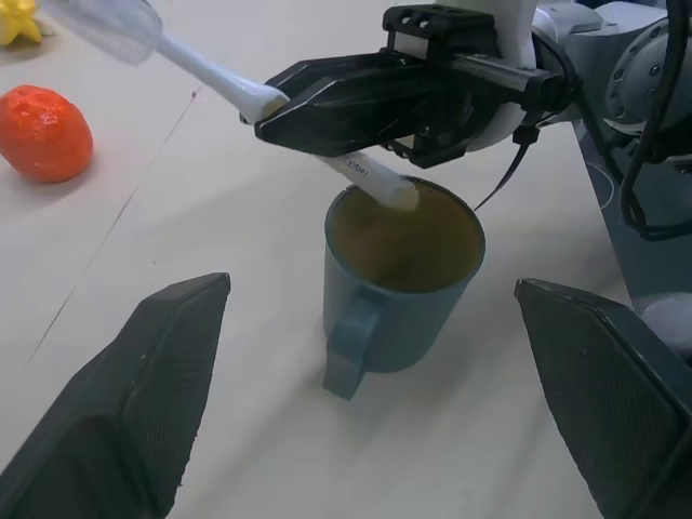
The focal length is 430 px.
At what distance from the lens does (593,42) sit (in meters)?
0.203

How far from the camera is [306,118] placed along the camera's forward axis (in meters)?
0.139

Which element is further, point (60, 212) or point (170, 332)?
point (60, 212)

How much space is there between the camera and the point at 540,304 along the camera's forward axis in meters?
0.093

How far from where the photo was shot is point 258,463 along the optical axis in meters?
0.233

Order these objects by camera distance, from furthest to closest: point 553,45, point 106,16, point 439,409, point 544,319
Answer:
point 439,409, point 553,45, point 106,16, point 544,319

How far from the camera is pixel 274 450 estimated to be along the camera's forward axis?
0.237 meters

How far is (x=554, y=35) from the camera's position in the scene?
0.196 m

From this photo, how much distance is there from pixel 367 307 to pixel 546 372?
0.379ft

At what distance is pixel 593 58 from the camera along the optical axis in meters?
0.208

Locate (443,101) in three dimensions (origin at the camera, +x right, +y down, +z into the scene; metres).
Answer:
(0.038, -0.062, 0.165)

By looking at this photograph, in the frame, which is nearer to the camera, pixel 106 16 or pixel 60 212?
pixel 106 16

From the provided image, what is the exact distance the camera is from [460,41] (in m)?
0.158

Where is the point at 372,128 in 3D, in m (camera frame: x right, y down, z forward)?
(0.010, -0.049, 0.156)

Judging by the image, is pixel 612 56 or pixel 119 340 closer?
pixel 119 340

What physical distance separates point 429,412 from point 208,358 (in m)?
0.197

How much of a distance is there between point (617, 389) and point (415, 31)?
145 mm

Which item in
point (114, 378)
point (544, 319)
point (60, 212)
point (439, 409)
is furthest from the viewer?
point (60, 212)

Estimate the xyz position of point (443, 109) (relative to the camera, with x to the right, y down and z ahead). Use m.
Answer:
(0.038, -0.060, 0.167)

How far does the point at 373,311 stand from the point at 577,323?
126 mm

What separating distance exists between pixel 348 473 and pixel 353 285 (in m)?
0.110

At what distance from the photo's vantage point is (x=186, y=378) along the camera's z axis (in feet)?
0.242
